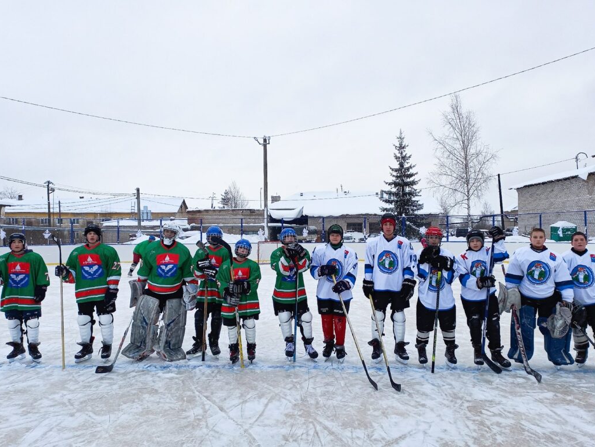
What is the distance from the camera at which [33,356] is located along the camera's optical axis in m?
4.00

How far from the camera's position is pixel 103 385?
341 centimetres

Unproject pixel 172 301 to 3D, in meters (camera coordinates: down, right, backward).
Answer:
(0.85, -1.35, -4.01)

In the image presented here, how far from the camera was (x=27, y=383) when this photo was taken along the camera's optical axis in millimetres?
3455

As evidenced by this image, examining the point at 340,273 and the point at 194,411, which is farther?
the point at 340,273

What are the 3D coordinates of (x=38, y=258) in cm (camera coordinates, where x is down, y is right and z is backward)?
(39, -287, -413)

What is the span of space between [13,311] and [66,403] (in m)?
1.60

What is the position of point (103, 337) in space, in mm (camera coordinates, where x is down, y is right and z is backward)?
(1241, -2116, -4042)

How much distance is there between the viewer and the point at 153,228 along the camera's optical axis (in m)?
29.1

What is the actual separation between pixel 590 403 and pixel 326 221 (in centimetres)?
1976

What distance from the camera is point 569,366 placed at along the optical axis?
3.61 m

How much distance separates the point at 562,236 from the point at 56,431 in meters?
16.4

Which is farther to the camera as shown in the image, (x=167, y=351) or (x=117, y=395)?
(x=167, y=351)

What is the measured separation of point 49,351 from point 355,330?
3.83m

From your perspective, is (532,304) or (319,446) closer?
(319,446)

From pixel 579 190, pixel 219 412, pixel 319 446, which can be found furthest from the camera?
pixel 579 190

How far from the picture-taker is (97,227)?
4082 mm

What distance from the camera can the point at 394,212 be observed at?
85.9 feet

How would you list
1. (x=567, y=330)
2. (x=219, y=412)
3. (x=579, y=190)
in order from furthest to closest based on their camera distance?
(x=579, y=190) > (x=567, y=330) > (x=219, y=412)

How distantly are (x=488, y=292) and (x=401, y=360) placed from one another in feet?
3.74

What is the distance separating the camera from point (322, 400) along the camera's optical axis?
3018 millimetres

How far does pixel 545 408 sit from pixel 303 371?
6.78ft

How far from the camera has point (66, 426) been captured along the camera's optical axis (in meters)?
2.69
